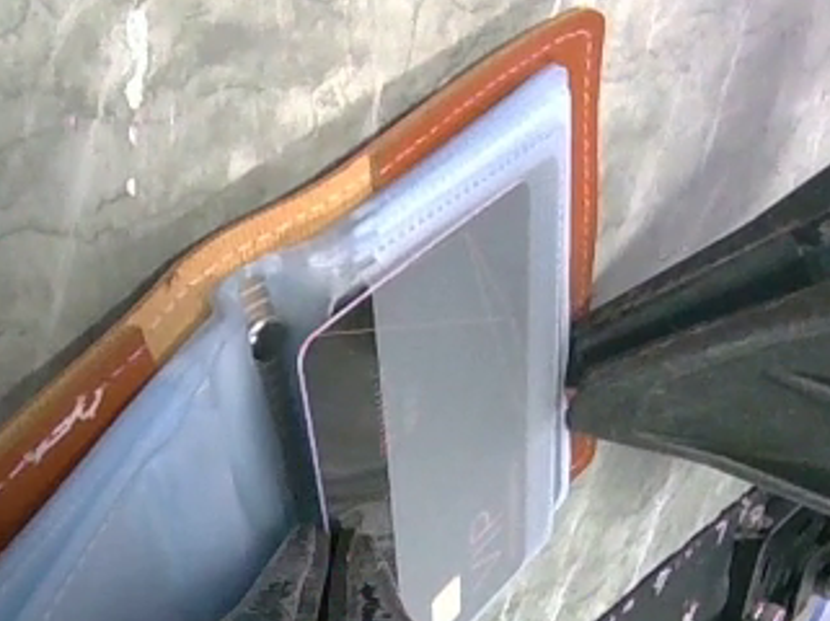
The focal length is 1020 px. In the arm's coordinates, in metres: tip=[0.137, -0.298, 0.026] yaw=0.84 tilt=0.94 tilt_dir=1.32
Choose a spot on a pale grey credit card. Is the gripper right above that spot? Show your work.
Pale grey credit card: pixel (446, 389)
Spot straight below the gripper: (286, 512)
Offset right in the image: about 0.022 m
Offset up in the image: about 0.018 m
Image right, in the arm's axes = (cos(yaw), sin(yaw)) = (cos(0.84), sin(0.84)) = (0.667, 0.745)
Image up, in the arm's axes = (-sin(yaw), cos(yaw)) = (-0.745, 0.667)
Move = offset right * image right + offset up * image up = 0.022 * (0.667, 0.745) + 0.018 * (-0.745, 0.667) = (0.001, 0.028) m
Goal = tip + move = (0.137, -0.298) + (0.001, 0.028) = (0.138, -0.270) m
Length of the move = sqrt(0.001^2 + 0.028^2) = 0.028 m
Lined up (within 0.02 m)? 0.028 >= 0.02, so no
